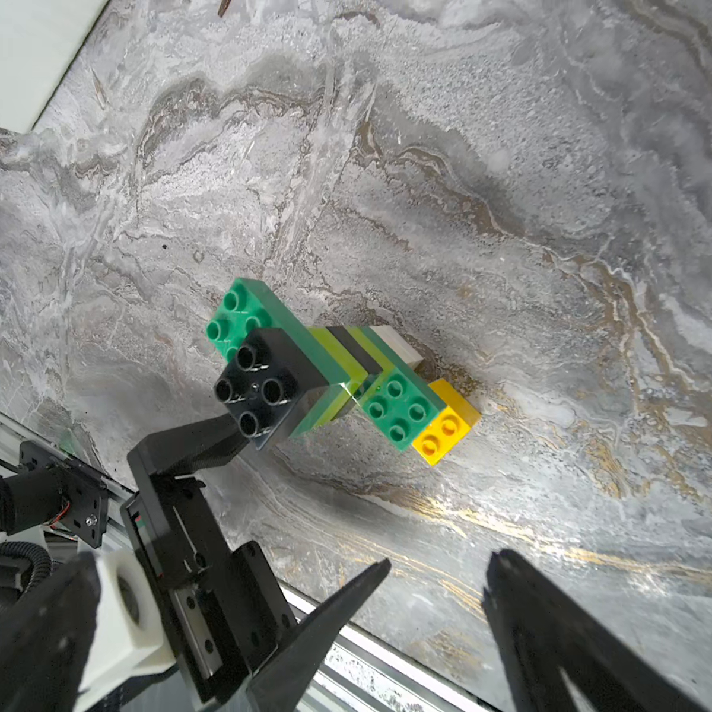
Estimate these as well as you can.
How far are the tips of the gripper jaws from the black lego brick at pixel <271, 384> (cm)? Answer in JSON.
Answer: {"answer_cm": 6.3}
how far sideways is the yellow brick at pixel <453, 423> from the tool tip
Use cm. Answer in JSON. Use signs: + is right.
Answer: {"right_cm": 8.0}
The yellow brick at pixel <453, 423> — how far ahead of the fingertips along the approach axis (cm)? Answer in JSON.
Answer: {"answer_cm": 11.0}
